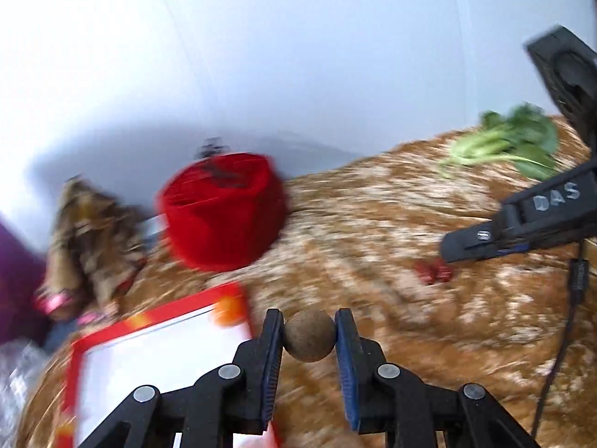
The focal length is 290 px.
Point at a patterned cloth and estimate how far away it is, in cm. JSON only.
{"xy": [359, 226], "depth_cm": 33.2}
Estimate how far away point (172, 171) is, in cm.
41.8
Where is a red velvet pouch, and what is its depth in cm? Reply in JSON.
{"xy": [223, 208], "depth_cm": 30.0}
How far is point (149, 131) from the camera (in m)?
0.366
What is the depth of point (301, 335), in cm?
10.6
